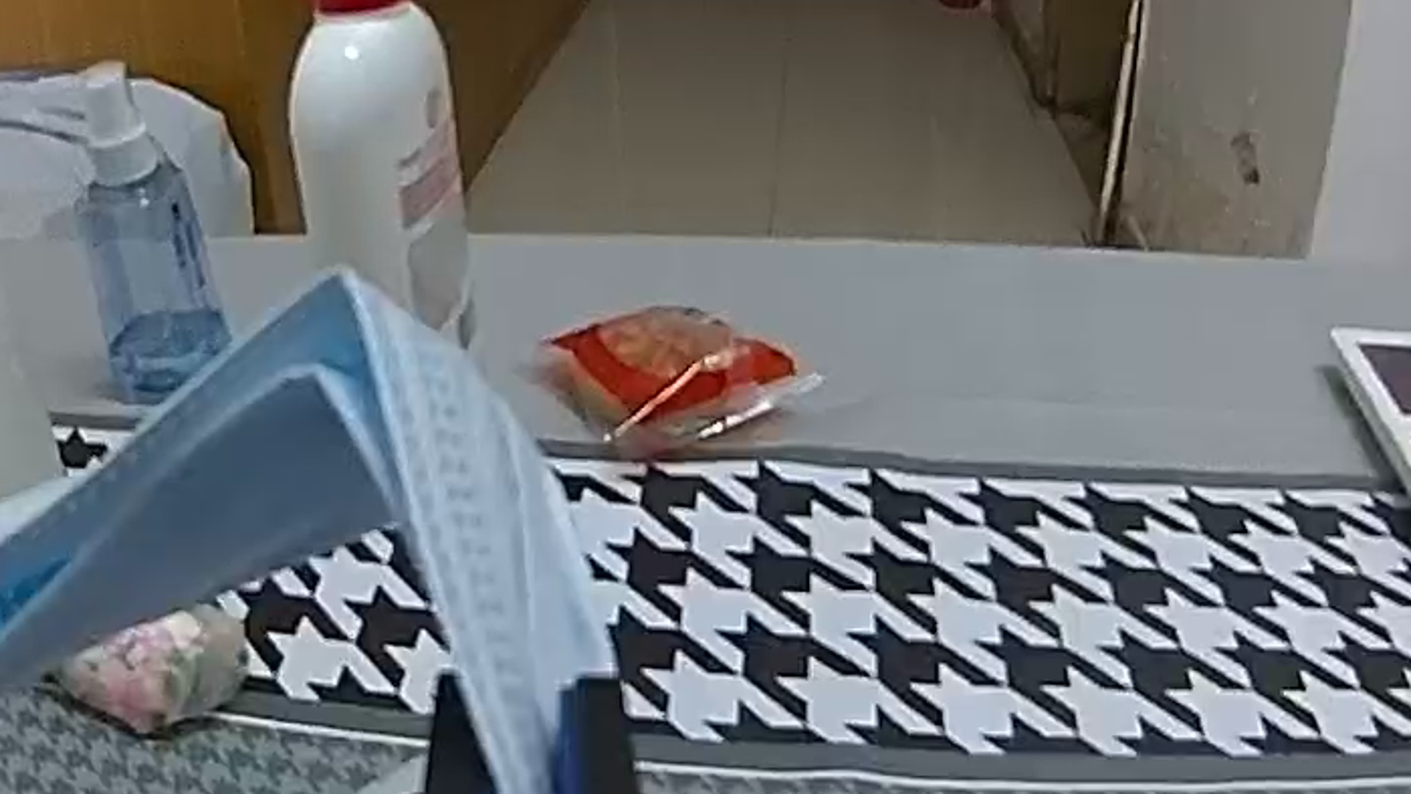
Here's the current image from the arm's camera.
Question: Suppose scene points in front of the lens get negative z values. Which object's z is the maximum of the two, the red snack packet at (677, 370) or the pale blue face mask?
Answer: The pale blue face mask.

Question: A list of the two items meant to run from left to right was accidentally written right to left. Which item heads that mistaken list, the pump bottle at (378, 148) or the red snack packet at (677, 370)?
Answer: The red snack packet.

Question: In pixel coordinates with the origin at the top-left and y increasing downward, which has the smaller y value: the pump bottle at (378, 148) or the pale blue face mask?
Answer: The pump bottle.

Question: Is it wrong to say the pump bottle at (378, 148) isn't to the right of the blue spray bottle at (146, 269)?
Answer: Yes.

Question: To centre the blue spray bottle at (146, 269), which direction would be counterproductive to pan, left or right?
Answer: Right.

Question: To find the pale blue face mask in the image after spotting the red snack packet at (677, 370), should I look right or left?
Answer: Left.

